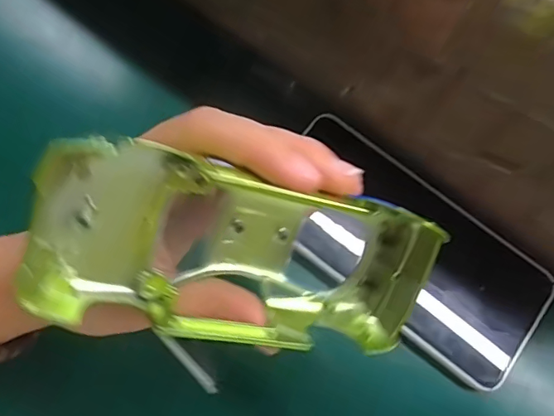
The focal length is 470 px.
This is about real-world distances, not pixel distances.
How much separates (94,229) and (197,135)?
4.2 centimetres

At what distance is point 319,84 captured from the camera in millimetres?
276

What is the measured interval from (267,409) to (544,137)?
0.336 m

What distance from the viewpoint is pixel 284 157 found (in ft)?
0.443

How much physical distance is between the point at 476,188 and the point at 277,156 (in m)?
0.172

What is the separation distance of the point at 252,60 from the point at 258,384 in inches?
11.83

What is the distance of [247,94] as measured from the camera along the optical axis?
0.998 feet

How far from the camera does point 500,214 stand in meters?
0.272

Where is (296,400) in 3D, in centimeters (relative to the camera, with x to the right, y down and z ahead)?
(1.8, 17.6, 43.0)

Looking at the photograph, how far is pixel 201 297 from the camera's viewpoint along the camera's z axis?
0.161m

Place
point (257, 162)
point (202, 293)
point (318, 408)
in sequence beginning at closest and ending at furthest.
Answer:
point (257, 162) < point (202, 293) < point (318, 408)

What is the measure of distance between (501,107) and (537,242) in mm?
100

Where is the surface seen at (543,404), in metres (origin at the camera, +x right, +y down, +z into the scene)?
(0.235, 0.174, 0.429)

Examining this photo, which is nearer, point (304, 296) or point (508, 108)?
point (304, 296)

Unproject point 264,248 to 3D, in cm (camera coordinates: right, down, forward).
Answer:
(-0.5, 1.5, 17.9)

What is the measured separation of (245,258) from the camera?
178 mm

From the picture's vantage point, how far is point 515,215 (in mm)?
264

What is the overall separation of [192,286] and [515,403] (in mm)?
407

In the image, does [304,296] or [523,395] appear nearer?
[304,296]

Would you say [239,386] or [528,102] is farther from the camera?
[239,386]

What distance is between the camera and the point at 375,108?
240 millimetres

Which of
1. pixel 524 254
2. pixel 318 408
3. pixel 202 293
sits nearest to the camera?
pixel 202 293

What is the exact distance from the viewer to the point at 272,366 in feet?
1.474
